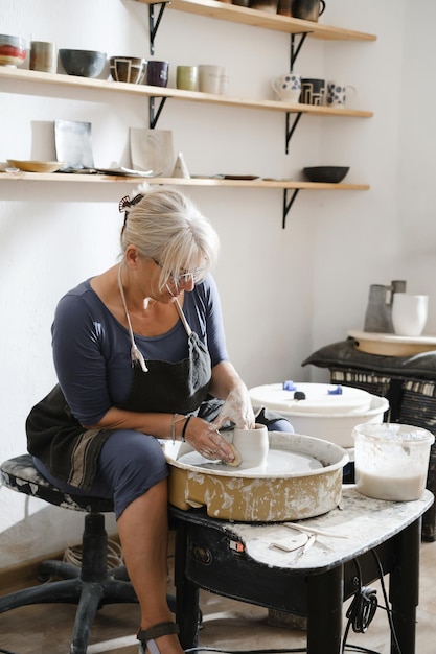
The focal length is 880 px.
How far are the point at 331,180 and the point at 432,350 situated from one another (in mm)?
857

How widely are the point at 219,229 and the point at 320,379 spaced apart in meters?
0.95

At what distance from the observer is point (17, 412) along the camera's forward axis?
289cm

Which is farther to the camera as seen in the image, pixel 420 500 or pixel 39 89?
pixel 39 89

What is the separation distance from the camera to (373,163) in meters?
3.87

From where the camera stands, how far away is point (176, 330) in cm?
240

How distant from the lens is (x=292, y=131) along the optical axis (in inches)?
146

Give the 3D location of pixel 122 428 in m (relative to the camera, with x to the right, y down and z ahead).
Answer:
(-0.24, 0.26, 2.23)

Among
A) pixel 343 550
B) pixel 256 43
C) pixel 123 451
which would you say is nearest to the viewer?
pixel 343 550

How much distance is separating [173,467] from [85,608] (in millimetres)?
764

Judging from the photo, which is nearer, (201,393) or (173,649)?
(173,649)

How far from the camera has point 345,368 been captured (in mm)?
3570

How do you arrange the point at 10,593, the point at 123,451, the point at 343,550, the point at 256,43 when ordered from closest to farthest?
the point at 343,550
the point at 123,451
the point at 10,593
the point at 256,43

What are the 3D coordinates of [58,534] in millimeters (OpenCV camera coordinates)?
(-565, 733, 3094)

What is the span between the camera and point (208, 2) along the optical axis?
3.13 metres

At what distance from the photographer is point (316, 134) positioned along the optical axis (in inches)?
155

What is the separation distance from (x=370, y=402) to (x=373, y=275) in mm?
1101

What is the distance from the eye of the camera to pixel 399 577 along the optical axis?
82.7 inches

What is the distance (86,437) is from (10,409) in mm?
751

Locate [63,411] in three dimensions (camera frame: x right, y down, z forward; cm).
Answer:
(-41, 23, 235)

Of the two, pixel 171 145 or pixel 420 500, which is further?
pixel 171 145

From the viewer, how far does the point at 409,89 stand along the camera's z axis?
372cm

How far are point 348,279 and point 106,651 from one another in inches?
81.7
